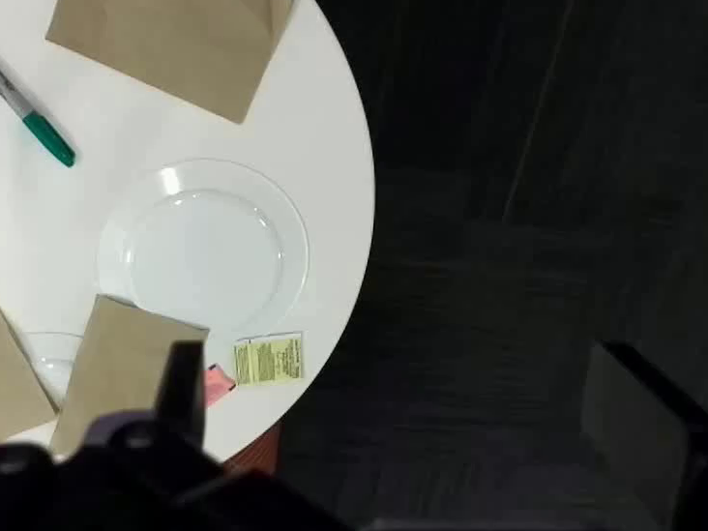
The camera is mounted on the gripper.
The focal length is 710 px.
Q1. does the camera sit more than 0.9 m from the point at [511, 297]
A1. yep

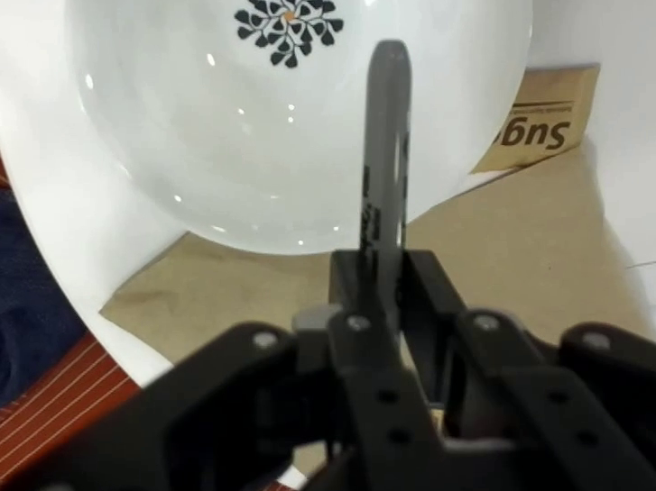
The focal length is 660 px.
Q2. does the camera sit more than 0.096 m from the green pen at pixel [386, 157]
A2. yep

